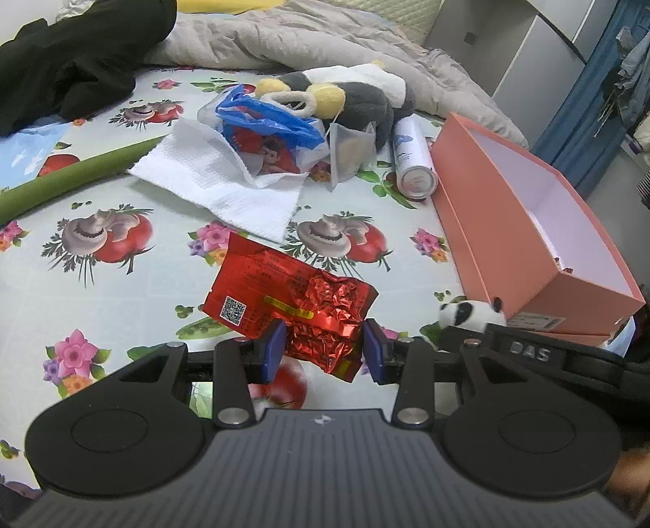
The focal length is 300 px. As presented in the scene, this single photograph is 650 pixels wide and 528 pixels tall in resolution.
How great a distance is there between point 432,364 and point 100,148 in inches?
17.29

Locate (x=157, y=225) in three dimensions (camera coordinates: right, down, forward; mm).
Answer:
(-163, -30, 265)

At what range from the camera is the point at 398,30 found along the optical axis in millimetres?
960

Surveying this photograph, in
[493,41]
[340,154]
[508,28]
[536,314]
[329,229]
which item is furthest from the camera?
[493,41]

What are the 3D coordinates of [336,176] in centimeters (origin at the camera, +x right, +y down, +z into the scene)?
(1.5, -10.3, 38.9)

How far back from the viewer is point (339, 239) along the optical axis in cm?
32.6

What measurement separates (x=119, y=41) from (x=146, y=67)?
181mm

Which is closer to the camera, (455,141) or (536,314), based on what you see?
(536,314)

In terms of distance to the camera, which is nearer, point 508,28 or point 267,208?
point 267,208

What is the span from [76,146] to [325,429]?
1.503ft

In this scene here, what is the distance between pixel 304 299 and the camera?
0.161m

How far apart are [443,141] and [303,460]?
491 millimetres

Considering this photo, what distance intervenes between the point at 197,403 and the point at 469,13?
2488 millimetres

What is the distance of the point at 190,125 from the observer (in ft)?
0.967

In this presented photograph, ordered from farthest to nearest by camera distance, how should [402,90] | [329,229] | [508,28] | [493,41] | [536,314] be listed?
[493,41]
[508,28]
[402,90]
[329,229]
[536,314]

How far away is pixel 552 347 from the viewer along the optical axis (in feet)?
0.431

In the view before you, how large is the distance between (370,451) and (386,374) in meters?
0.053

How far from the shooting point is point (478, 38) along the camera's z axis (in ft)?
5.250

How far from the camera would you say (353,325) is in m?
0.148

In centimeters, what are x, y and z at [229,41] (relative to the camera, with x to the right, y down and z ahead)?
(-20.8, -46.7, 51.8)

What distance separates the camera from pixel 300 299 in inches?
6.36

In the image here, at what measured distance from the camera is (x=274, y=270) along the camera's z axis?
0.168 meters

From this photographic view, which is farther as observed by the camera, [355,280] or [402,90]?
[402,90]
